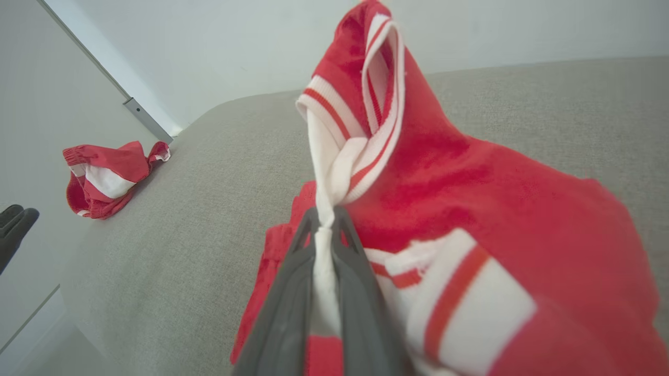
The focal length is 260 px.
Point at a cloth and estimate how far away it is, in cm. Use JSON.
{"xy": [107, 170], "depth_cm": 39.4}
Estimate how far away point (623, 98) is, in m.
0.212
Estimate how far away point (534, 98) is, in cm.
24.9
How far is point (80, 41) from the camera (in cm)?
82.1
